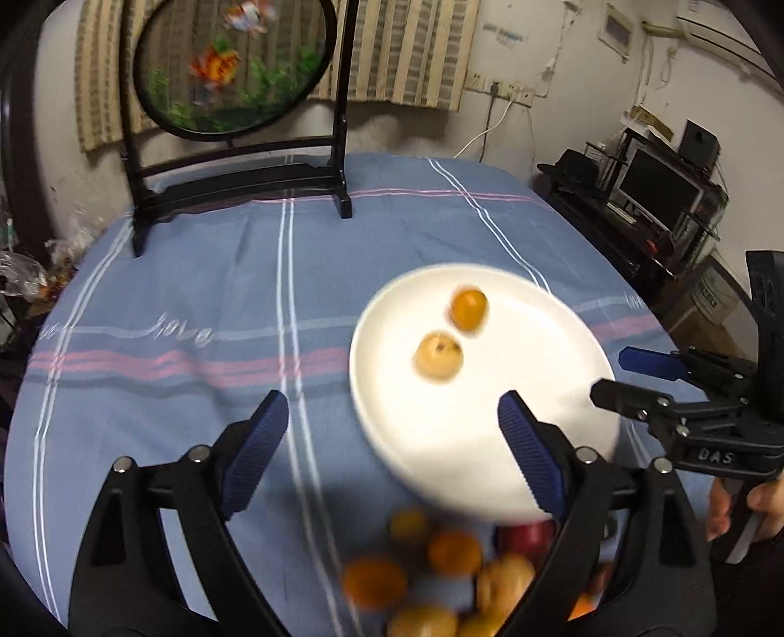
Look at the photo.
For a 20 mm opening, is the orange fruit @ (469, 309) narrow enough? no
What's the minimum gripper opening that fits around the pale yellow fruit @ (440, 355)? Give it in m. 0.040 m
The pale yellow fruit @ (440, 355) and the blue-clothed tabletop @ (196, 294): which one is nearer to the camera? the pale yellow fruit
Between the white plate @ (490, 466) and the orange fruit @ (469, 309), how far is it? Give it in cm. 14.1 cm
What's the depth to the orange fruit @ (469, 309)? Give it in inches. 10.8 in
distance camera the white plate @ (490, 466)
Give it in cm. 20.0 cm
